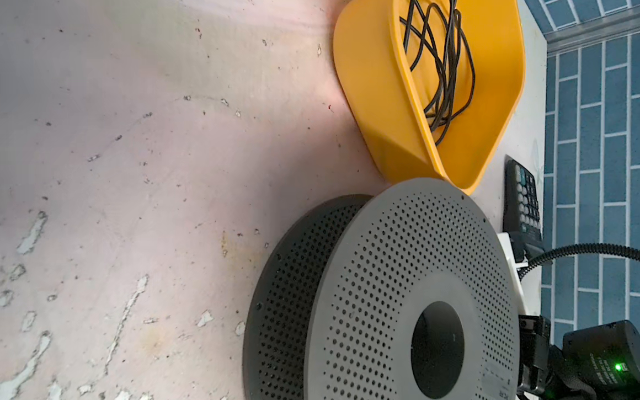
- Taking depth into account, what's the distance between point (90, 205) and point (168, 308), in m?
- 0.057 m
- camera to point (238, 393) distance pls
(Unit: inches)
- 8.4 in
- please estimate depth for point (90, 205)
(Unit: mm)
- 172 mm
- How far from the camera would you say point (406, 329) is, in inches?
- 8.4 in
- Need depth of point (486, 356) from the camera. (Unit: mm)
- 256 mm
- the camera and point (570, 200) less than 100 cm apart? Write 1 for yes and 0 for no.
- 1
